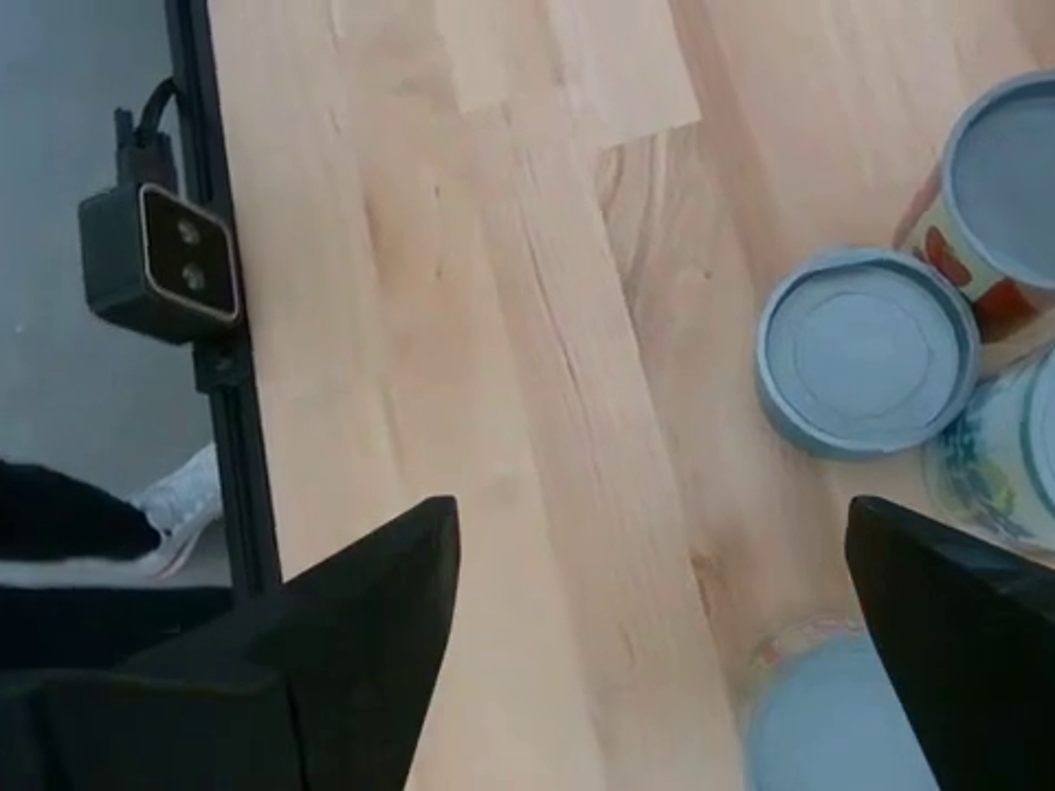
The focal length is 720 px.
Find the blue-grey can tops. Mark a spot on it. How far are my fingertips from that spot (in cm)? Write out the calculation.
Where the fingertips would meet: pixel (666, 522), depth ≈ 10.9 cm
Blue-grey can tops: pixel (864, 350), depth ≈ 22.0 cm
Ahead = object depth − fingertip depth = 22.0 − 10.9 = 11.1 cm
Right of the fingertips ≈ 7.2 cm
Down from the fingertips ≈ -3.4 cm
Distance = √(ahead² + right² + down²) = √(11.1² + 7.2² + (-3.4)²) = 13.7 cm
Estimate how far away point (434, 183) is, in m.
0.284
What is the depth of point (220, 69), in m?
0.310
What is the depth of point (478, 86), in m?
0.289
